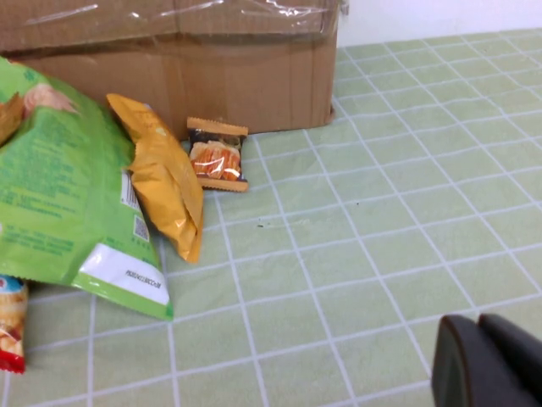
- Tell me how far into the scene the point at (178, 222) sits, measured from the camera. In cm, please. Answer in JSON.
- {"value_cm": 35.4}
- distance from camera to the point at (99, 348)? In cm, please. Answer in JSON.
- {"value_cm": 31.3}
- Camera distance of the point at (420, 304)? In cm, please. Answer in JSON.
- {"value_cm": 33.0}
